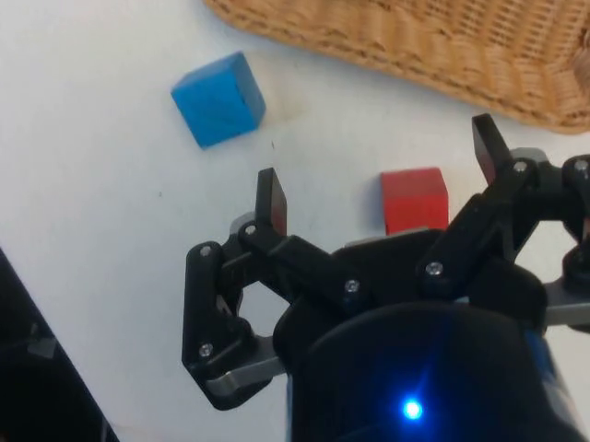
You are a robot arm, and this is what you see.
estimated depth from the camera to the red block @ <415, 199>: 0.430 m
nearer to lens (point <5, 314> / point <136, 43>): point <136, 43>
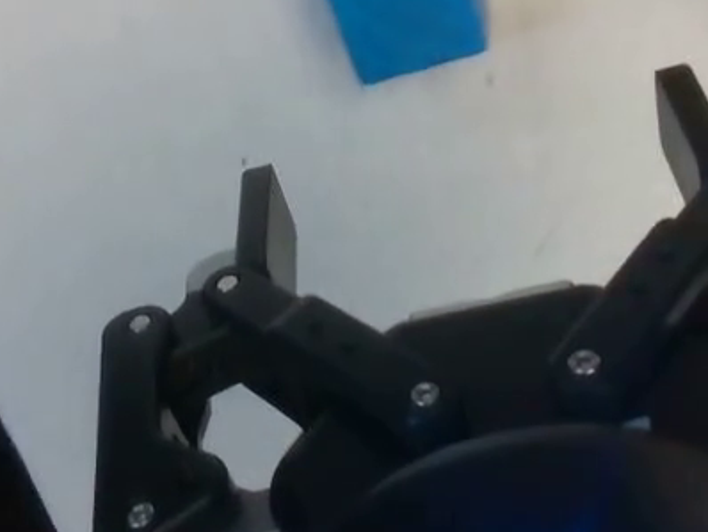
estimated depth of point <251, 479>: 0.590 m
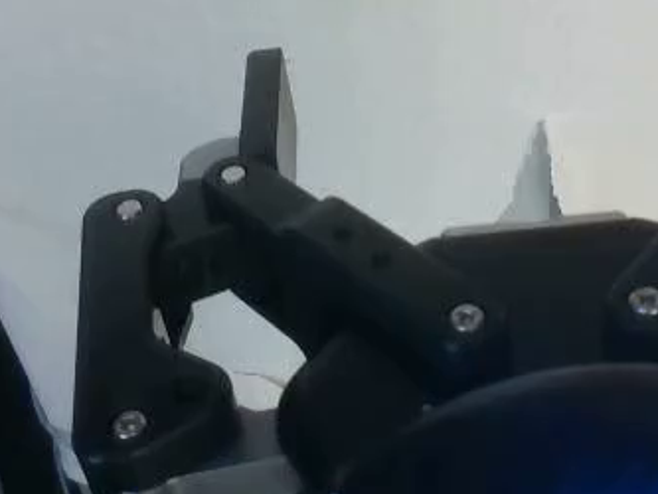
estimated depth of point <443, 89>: 0.678 m
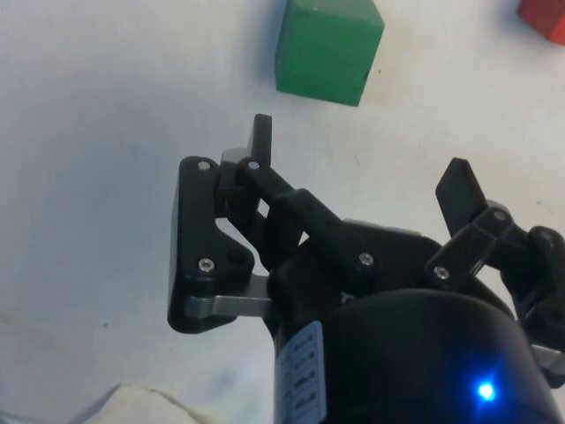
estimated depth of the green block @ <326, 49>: 0.295 m
